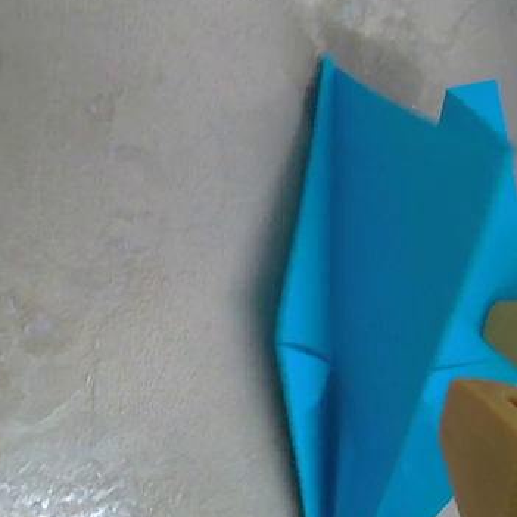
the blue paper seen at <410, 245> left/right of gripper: right
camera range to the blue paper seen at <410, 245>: 6.8 inches
